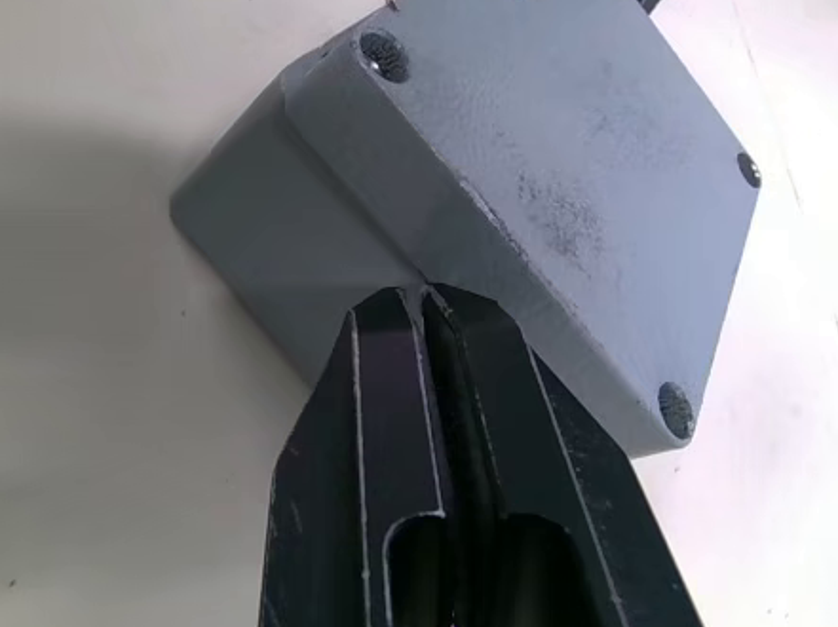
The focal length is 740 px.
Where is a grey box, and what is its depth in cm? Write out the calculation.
Position in the image: (546, 166)
Endpoints: (346, 31), (656, 449)
Span in pixels = √((656 - 346)² + (449 - 31)²) = 520 px
Actual span ≈ 7.1 cm
Depth = focal length · actual span / span in pixels = 740 · 7.1 / 520 = 10.1 cm
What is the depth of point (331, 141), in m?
0.098
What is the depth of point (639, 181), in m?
0.119
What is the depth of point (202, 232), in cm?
12.0
